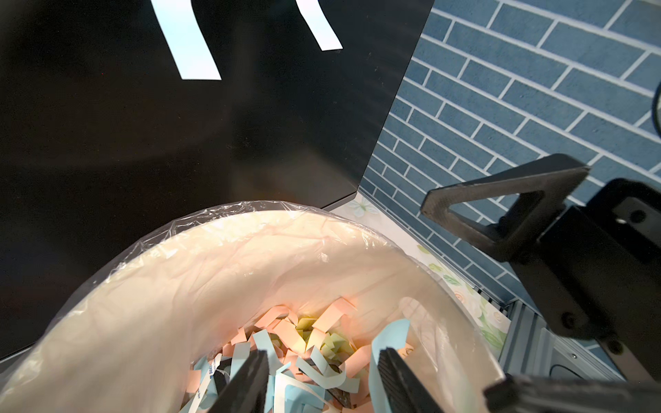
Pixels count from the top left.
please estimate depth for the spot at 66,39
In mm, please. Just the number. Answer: 107
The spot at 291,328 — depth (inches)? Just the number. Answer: 11.2
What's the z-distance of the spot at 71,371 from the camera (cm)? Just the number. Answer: 11.4
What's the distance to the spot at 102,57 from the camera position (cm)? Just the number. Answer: 11.8
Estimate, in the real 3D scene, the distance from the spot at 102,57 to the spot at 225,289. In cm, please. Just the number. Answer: 15.4
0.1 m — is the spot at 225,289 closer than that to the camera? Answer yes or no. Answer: no
